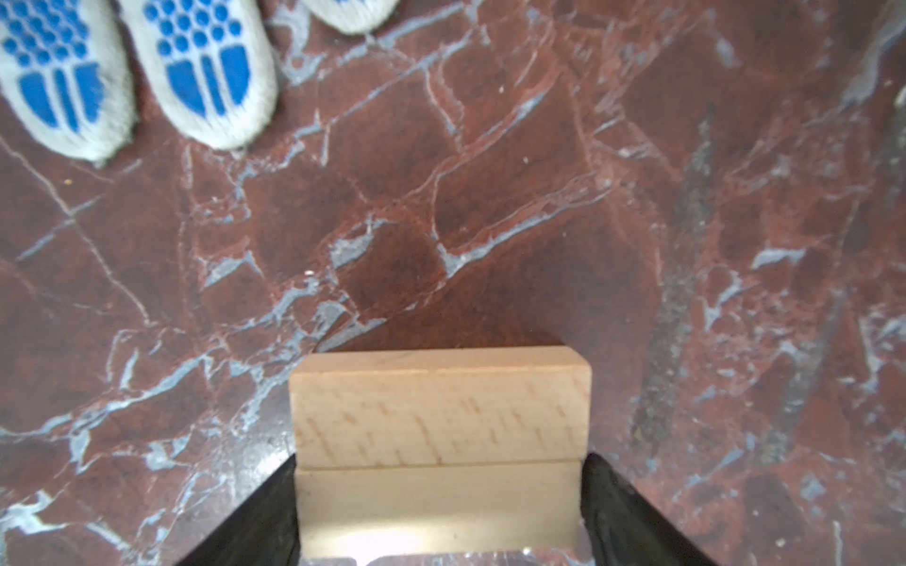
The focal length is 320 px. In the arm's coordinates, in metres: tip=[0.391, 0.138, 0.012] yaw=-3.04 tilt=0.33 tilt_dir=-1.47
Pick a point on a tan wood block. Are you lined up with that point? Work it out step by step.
Tan wood block: at (486, 405)
Spot straight below the gripper: (437, 468)
Gap right in the picture ≈ 0.012 m
Gap up in the picture ≈ 0.024 m
Picture right, in the arm's axes = (cos(yaw), sin(yaw)) = (cos(-3.04), sin(-3.04)) = (-0.995, -0.101)
Picture up, in the arm's axes = (-sin(yaw), cos(yaw)) = (0.101, -0.995)
Move = gap right × picture right + gap up × picture up = 0.012 × (-0.995, -0.101) + 0.024 × (0.101, -0.995) = (-0.010, -0.025) m
New position = tip + move = (0.391, 0.138) + (-0.010, -0.025) = (0.381, 0.113) m
Distance to move = √((-0.010)² + (-0.025)²) = 0.027 m
Lined up (within 0.02 m)? 0.027 ≥ 0.02, so no
